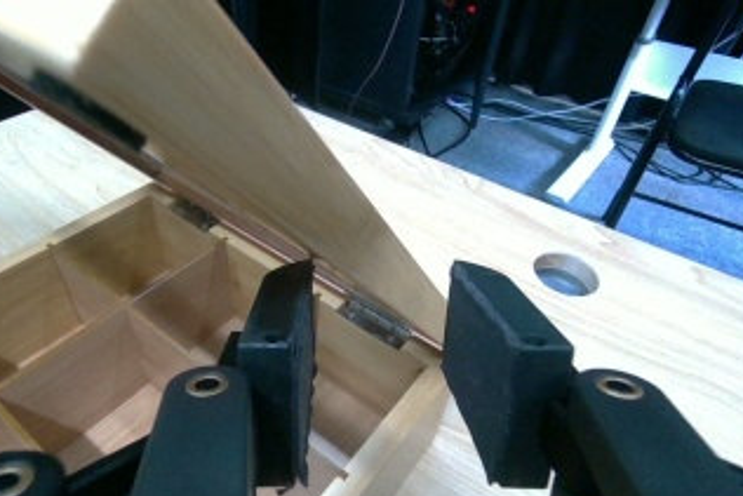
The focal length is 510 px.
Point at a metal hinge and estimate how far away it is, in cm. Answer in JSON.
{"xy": [358, 316], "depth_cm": 26.1}
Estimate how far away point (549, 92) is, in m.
2.013
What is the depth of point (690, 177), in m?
1.670
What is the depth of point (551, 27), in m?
1.871
